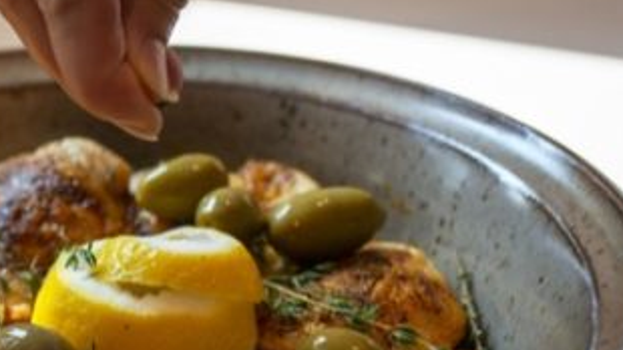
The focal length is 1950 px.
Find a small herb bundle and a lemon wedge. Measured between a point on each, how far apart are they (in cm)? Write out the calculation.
Small herb bundle: pixel (368, 318), depth ~ 57.1 cm
Lemon wedge: pixel (157, 306), depth ~ 55.4 cm
Offset in the image plane ~ 6.3 cm
Depth offset = 57.1 - 55.4 = 1.7 cm
Distance = sqrt(offset in the image plane**2 + depth offset**2) = sqrt(6.3**2 + 1.7**2) = 6.5 cm
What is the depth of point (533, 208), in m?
0.580
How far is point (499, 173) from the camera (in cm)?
60.0
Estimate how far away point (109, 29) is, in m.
0.523
